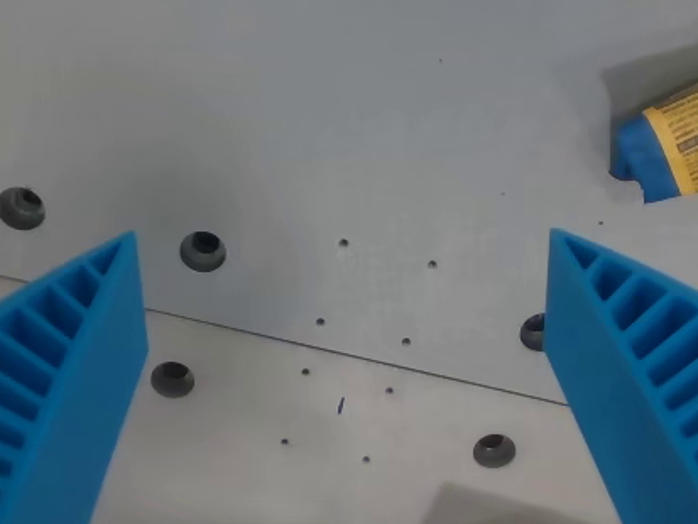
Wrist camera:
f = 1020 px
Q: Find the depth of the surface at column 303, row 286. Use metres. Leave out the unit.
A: 0.40
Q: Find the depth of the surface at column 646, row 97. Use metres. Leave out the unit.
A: 0.37
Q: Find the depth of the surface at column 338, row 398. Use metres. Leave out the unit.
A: 0.43
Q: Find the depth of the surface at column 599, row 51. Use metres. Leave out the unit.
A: 0.36
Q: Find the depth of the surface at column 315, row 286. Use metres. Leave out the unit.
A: 0.40
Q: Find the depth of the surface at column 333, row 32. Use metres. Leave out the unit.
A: 0.36
